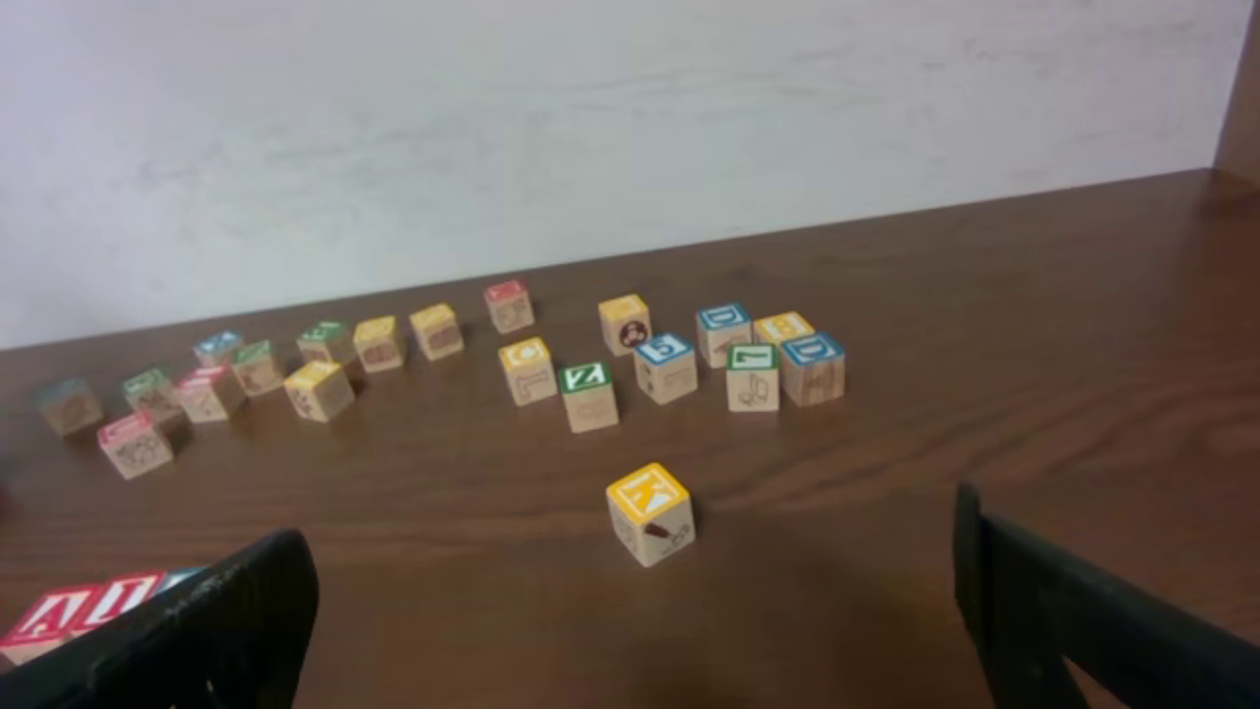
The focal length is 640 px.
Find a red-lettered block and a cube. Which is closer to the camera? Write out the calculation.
Red-lettered block: pixel (42, 631), depth ≈ 28.3 cm
Cube: pixel (662, 355), depth ≈ 40.1 cm
Compare the depths: 28.3 < 40.1
Answer: red-lettered block
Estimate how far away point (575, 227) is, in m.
0.599
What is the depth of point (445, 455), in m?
0.398
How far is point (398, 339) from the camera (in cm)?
49.6
